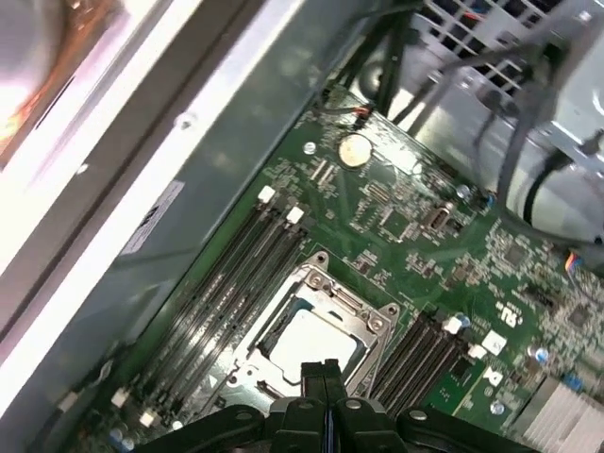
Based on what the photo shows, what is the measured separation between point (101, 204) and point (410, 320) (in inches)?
7.92

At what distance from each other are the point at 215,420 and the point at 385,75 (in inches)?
8.87

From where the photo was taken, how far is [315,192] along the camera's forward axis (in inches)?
9.25

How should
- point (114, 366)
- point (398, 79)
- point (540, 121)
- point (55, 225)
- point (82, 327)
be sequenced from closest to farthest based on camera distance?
point (55, 225)
point (82, 327)
point (540, 121)
point (114, 366)
point (398, 79)

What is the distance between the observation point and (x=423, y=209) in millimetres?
237

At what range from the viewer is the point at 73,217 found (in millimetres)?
83

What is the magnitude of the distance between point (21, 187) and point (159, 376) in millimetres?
160

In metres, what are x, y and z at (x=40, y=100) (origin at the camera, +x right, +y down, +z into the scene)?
(-0.176, -0.088, 0.250)

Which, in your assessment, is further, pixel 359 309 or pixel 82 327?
pixel 359 309

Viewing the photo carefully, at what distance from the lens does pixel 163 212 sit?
131 mm

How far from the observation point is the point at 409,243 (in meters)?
0.237

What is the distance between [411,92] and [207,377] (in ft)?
0.751

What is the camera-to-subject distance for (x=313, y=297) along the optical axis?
228mm

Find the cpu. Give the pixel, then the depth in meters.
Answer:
(316,341), 0.227 meters

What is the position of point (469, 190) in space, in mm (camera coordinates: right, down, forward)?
(108, -26, 237)

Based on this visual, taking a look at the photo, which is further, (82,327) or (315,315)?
(315,315)

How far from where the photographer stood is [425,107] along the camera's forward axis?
0.824 ft

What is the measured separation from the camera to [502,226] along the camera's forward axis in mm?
238
